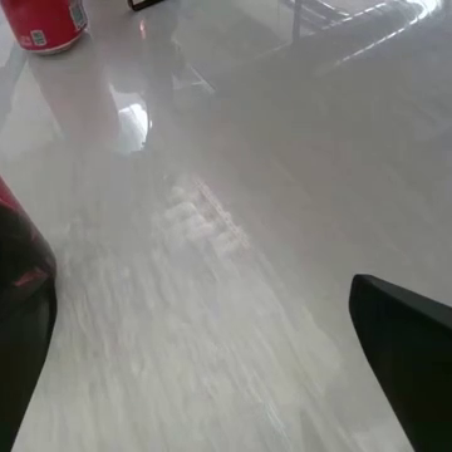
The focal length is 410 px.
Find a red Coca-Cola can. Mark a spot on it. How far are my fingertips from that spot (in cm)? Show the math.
Where the fingertips would meet: pixel (211, 296), depth ~ 10.9 cm
Red Coca-Cola can: pixel (47, 20), depth ~ 33.9 cm
Ahead = object depth - fingertip depth = 33.9 - 10.9 = 23.0 cm
Right of the fingertips ~ -11.5 cm
Down from the fingertips ~ -19.1 cm
Straight-line distance = sqrt(ahead**2 + right**2 + down**2) = sqrt(23.0**2 + (-11.5)**2 + (-19.1)**2) = 32.0 cm
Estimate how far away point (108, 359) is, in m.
0.19
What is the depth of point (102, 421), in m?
0.17
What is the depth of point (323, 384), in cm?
16.3
